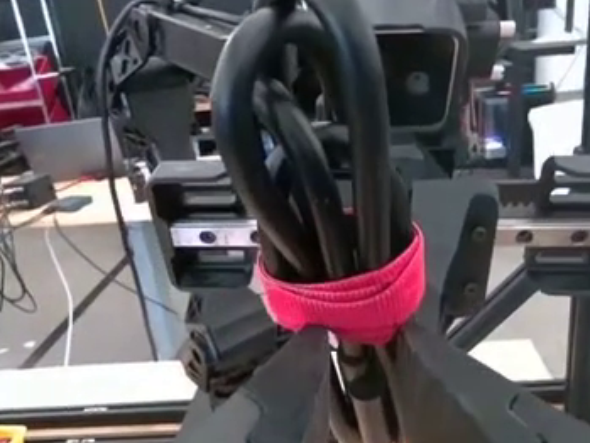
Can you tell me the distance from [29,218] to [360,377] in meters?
1.884

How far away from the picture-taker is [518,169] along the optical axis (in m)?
3.644

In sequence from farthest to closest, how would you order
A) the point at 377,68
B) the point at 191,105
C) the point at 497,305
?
1. the point at 191,105
2. the point at 497,305
3. the point at 377,68

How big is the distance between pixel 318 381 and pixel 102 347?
2.651 meters

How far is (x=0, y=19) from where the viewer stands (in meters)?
4.561

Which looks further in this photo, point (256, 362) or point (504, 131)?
point (504, 131)

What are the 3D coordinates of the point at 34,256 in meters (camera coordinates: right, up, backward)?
(-1.738, -0.236, -3.709)

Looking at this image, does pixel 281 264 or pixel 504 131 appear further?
pixel 504 131

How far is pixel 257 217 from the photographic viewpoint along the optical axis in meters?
0.102

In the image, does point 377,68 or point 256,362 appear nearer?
point 377,68

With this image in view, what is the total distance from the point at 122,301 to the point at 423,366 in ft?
9.967

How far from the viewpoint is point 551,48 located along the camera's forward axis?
3.407 meters

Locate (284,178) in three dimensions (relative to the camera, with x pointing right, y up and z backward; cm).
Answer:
(-0.2, 0.8, -10.2)

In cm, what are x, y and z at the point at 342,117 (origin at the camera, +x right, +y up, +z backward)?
(0.8, 1.8, -9.5)

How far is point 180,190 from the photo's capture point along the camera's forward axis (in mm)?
207

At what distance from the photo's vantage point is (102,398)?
684mm

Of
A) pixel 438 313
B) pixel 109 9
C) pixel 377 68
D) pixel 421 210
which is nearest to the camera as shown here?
pixel 377 68

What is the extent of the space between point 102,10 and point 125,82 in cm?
464.0

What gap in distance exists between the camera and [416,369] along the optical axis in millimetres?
87

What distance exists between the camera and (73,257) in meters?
3.613

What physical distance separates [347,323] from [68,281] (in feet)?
11.369

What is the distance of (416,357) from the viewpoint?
0.087 metres

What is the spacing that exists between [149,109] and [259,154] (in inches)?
17.44
